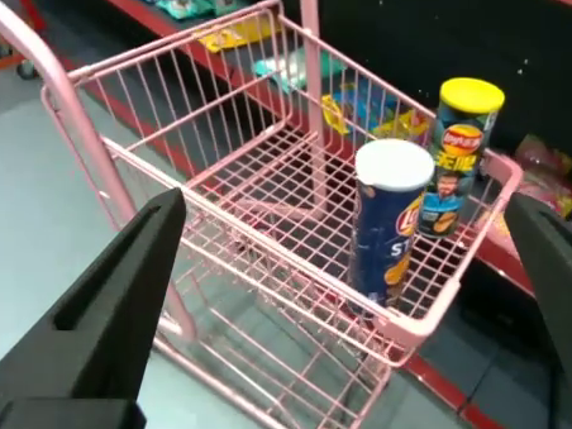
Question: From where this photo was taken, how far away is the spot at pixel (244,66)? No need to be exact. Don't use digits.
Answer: Nine hundred ninety-seven millimetres

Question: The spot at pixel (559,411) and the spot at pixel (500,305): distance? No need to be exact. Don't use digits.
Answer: Two hundred seventy-two millimetres

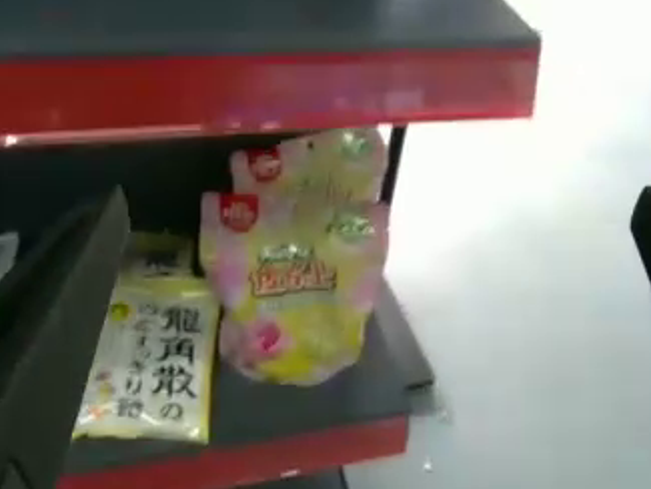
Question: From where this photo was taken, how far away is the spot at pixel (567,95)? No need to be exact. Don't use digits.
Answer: Two thousand one hundred thirty-five millimetres

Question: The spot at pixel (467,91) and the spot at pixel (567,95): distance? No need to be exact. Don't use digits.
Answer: One thousand nine hundred thirty-eight millimetres

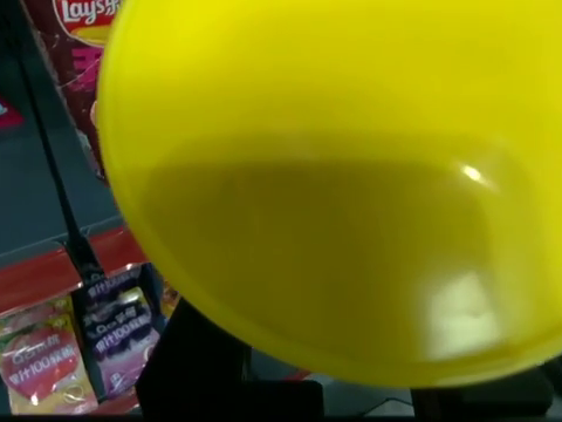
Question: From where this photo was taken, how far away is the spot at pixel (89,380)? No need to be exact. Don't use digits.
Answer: Six hundred twenty-three millimetres

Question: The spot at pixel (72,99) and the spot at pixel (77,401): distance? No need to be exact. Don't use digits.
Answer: Five hundred thirty-five millimetres

